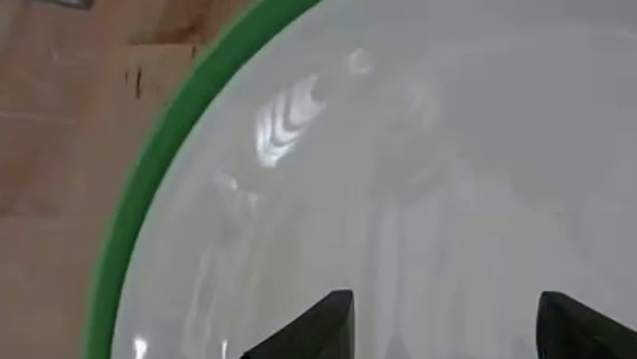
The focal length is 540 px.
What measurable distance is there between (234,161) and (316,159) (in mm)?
26

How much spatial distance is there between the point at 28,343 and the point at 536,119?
18.4 cm

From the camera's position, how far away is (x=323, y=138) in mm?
175

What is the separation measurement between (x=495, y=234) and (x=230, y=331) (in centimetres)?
8.6

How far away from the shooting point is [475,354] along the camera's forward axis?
15.0 centimetres

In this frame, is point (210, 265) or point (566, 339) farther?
point (210, 265)

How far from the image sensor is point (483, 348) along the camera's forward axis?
15.1cm

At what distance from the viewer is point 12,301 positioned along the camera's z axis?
0.194 meters

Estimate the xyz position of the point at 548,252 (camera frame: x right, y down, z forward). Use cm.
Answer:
(7.2, 2.3, 15.9)

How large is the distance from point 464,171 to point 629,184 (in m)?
0.052

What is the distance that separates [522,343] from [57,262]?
16.1 centimetres

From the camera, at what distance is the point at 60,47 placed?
248 millimetres

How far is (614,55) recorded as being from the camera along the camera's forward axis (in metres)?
0.168

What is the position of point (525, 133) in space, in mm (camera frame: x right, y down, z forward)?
(68, -15, 171)

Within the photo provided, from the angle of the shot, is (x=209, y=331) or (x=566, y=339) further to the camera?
(x=209, y=331)

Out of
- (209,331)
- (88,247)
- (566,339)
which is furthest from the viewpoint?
(88,247)

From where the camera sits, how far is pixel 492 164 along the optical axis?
17.0cm

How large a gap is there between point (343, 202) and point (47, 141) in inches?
5.04

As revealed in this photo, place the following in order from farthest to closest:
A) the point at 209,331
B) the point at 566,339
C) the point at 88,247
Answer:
the point at 88,247
the point at 209,331
the point at 566,339

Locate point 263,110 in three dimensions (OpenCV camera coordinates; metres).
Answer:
(-0.016, -0.021, 0.174)

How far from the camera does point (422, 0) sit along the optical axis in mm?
174

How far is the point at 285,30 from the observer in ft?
0.570
